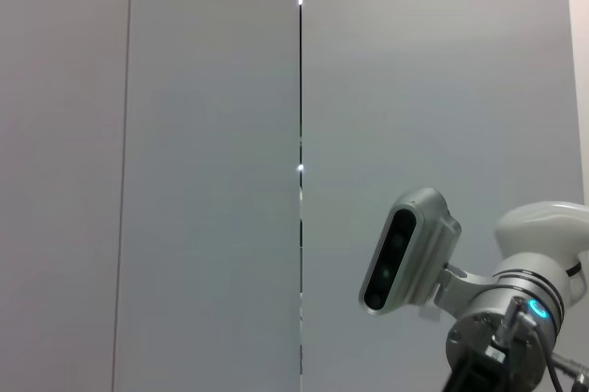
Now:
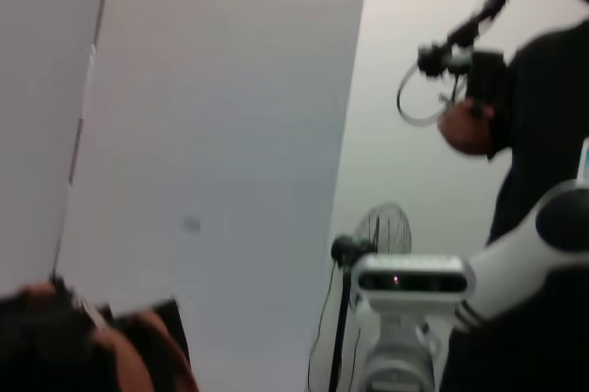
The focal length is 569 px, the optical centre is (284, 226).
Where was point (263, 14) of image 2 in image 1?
[462, 71]
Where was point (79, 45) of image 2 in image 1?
[291, 147]
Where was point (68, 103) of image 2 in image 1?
[290, 202]
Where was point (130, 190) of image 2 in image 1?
[359, 273]
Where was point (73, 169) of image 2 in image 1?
[303, 262]
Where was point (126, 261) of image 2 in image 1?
[368, 345]
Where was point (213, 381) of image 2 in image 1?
out of view
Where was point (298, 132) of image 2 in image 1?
[526, 181]
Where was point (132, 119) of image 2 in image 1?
[349, 204]
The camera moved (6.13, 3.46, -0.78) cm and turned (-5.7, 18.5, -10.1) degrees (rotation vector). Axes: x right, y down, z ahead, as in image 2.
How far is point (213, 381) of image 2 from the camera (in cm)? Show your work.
Same point in image 1: out of view, so can't triangulate
Estimated depth ≈ 87.1 cm
